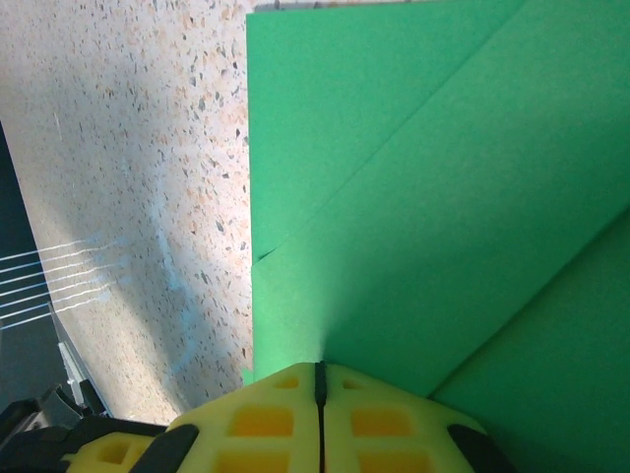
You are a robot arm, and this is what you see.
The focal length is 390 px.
> Guess how far pixel (23,120) is from the lens. (Unit: cm)
34.9 centimeters
> Okay, pixel (50,272) versus pixel (435,41): which one's closer to the camera?
pixel (435,41)
> which one is more distant pixel (298,157) or pixel (145,41)
pixel (145,41)
